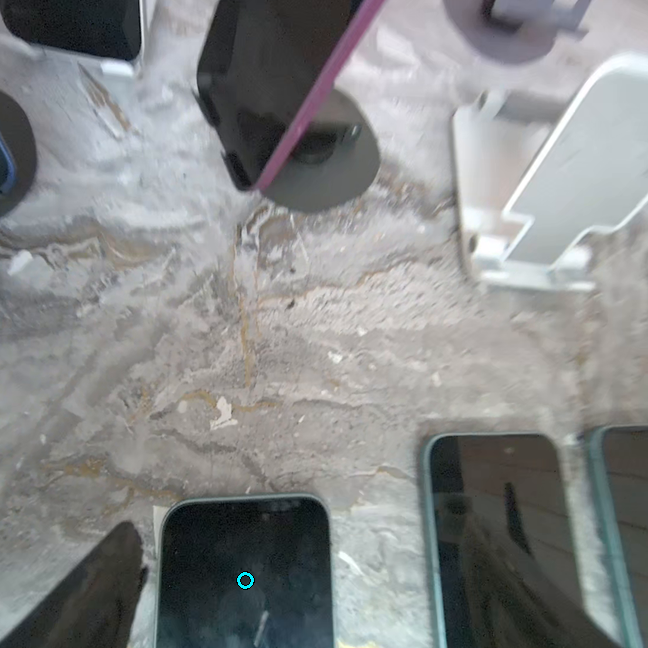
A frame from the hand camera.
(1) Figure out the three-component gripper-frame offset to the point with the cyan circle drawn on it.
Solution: left 0.021 m, then down 0.075 m, then forward 0.038 m
